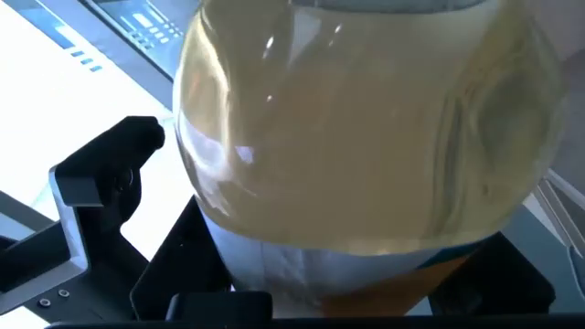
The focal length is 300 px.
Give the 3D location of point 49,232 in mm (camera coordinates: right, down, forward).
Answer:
(-142, 41, 175)

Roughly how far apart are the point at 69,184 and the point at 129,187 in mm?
26

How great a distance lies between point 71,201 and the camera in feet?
0.458

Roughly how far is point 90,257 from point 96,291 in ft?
0.109

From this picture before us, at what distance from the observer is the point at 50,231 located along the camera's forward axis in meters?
0.174

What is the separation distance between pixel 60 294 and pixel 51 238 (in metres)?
0.040

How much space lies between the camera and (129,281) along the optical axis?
193mm

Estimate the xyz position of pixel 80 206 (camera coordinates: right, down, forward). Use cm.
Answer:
(-10.2, 2.1, 14.4)

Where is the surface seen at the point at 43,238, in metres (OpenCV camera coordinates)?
(-0.147, 0.045, 0.176)

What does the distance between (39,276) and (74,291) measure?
0.021 m

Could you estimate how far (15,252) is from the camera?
0.179 m

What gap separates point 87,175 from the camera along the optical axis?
0.134 meters

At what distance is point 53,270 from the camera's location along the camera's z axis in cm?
17.5

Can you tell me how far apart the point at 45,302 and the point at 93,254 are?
0.062 m

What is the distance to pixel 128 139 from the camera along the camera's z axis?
158 millimetres

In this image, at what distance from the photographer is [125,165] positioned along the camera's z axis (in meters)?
0.148

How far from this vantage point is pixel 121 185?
0.481 feet
